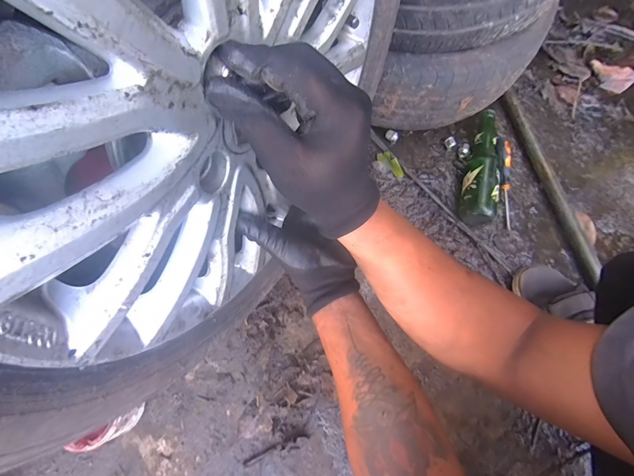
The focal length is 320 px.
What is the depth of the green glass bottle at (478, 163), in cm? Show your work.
Edge pixels: (493, 110), (473, 227)
Physical span ≈ 23.7 cm
Span in pixels = √((493 - 473)² + (227 - 110)²) = 119 px
Depth = focal length · physical span / span in pixels = 320 · 23.7 / 119 = 63.7 cm
